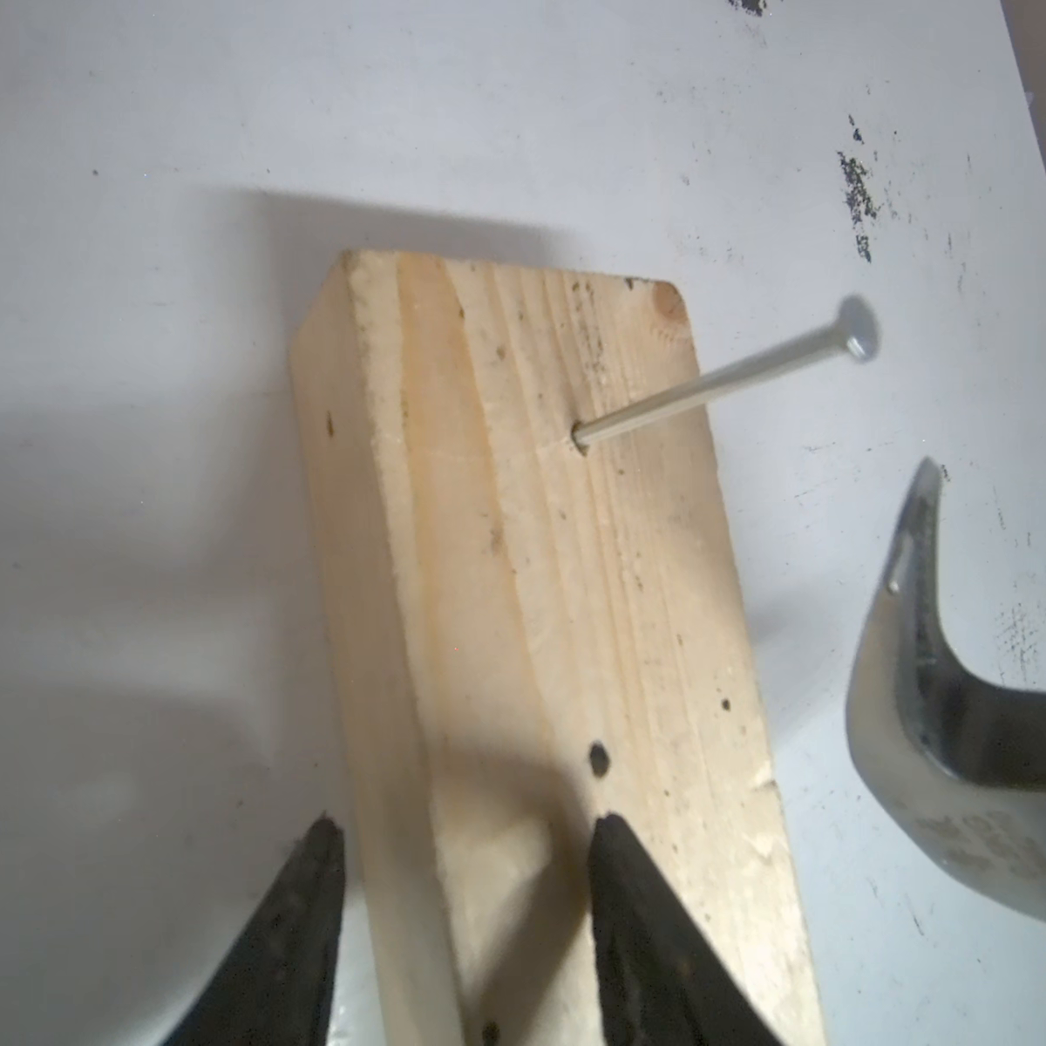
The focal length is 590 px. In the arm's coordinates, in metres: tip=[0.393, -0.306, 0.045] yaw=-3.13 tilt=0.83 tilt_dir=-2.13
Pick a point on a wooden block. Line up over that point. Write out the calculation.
Wooden block: pixel (532, 582)
Where the gripper would land: (462, 843)
Error right in the image ≈ 0.007 m
Error up in the image ≈ 0.039 m
Image right, in the arm's axes = (cos(yaw), sin(yaw)) = (cos(-3.13), sin(-3.13)) = (-1.000, -0.012)
Image up, in the arm's axes = (-sin(yaw), cos(yaw)) = (0.012, -1.000)
Move = error right · image right + error up · image up = 0.007 · (-1.000, -0.012) + 0.039 · (0.012, -1.000) = (-0.007, -0.039) m
Target = tip + move = (0.393, -0.306) + (-0.007, -0.039) = (0.386, -0.345) m
Distance to move = √((-0.007)² + (-0.039)²) = 0.040 m
Lined up already (within 0.02 m)? 0.040 ≥ 0.02, so no
